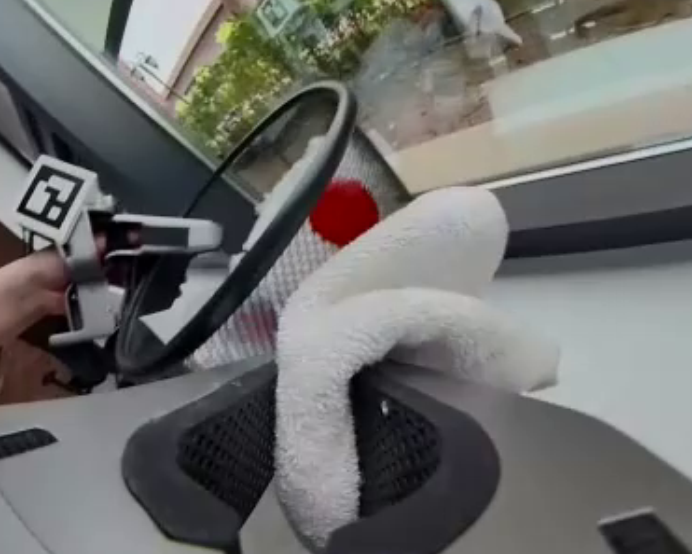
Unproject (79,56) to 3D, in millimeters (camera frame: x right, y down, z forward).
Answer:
(-400, -314, 224)

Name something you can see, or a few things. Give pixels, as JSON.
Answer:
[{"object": "white cloth", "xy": [347, 344]}]

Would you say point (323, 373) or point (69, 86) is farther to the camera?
point (69, 86)

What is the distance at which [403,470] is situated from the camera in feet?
0.250

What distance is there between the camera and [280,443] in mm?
94

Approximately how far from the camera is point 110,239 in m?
0.185

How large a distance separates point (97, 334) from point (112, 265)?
0.060 meters

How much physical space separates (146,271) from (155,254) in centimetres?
2.4

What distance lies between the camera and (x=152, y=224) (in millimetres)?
198

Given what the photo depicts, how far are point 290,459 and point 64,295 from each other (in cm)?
21.5

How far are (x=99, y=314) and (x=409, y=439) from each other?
0.227 meters

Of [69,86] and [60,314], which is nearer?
[60,314]

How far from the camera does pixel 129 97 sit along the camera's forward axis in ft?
0.981

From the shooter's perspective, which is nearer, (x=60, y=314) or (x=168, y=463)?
(x=168, y=463)

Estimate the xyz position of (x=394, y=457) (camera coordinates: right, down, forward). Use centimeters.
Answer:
(1.5, 5.5, 8.1)

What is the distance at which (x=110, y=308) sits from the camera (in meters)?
0.181

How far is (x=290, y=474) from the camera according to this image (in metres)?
0.092

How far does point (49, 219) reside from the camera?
143mm
